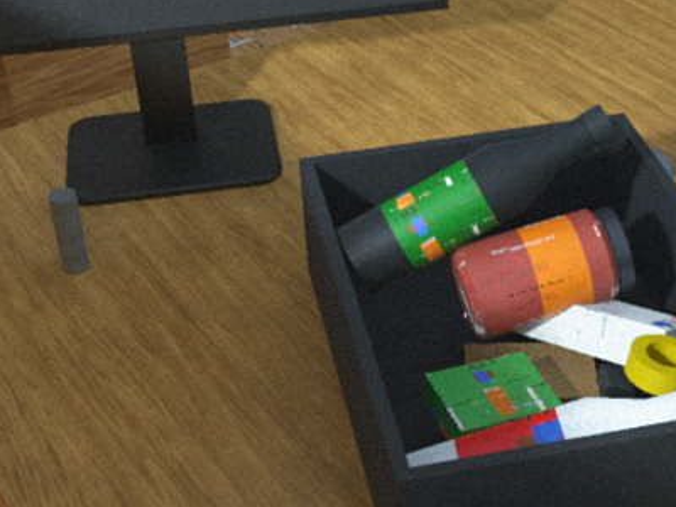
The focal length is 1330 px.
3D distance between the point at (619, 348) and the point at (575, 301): 5.2 cm.
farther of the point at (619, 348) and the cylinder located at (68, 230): The cylinder located at (68, 230).
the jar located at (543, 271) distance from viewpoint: 103.7 cm.
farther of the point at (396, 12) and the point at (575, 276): The point at (396, 12).
